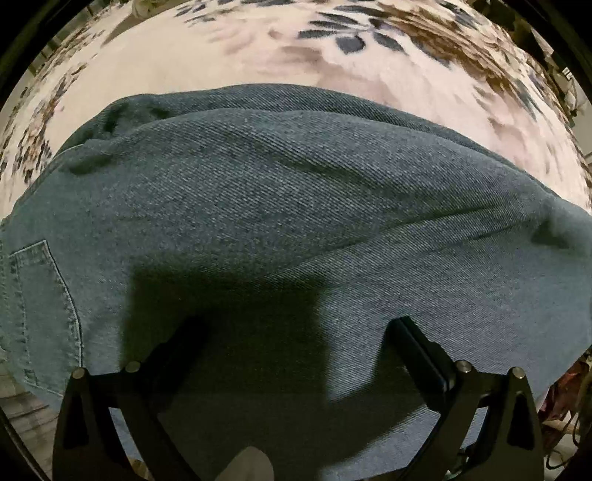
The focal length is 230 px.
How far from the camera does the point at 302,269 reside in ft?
0.277

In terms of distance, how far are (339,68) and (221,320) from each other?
5.43 inches

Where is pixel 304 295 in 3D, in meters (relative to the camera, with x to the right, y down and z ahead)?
(0.003, 0.017, 0.086)

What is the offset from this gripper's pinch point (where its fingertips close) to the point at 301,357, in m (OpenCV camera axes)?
(0.002, 0.009, -0.045)

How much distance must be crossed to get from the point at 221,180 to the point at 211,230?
0.018m

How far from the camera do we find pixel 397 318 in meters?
0.089

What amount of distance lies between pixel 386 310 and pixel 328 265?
0.108ft

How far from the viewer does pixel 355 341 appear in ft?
0.286

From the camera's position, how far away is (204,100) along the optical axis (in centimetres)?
7.9

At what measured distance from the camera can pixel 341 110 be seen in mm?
81

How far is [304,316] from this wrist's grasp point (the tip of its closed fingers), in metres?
0.045

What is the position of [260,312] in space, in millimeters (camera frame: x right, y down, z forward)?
(-14, 24, 86)

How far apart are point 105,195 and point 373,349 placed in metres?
0.140

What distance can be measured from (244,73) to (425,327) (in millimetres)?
158

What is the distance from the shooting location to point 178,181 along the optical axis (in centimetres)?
7.4

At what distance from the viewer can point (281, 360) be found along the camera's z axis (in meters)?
0.085

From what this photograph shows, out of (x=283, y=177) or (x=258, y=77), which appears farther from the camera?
(x=258, y=77)

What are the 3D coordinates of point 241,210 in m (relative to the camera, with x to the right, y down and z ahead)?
(-0.019, -0.014, 0.075)

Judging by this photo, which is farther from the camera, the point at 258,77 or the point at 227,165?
the point at 258,77

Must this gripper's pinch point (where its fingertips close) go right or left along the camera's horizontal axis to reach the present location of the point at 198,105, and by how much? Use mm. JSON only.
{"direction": "left", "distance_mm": 44}

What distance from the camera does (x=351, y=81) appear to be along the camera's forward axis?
3.63 inches

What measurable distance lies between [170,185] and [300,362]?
87mm

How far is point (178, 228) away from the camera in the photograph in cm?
7.6
